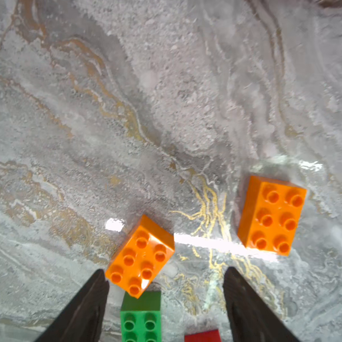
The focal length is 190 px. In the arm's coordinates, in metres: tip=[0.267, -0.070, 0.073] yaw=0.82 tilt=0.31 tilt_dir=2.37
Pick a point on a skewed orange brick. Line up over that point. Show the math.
Skewed orange brick: at (140, 256)
Where the gripper would land: (166, 222)
Offset right in the image: about -0.019 m
Offset up in the image: about -0.018 m
Image right, in the arm's axes = (cos(yaw), sin(yaw)) = (cos(0.82), sin(0.82)) = (0.682, 0.731)
Image up, in the arm's axes = (-sin(yaw), cos(yaw)) = (-0.731, 0.682)
Move = offset right * image right + offset up * image up = -0.019 * (0.682, 0.731) + (-0.018) * (-0.731, 0.682) = (0.000, -0.026) m
New position = tip + move = (0.267, -0.070) + (0.000, -0.026) = (0.267, -0.096) m
Length of the move = sqrt(0.000^2 + (-0.026)^2) = 0.026 m
Lined up before moving (within 0.02 m)? 0.026 >= 0.02, so no
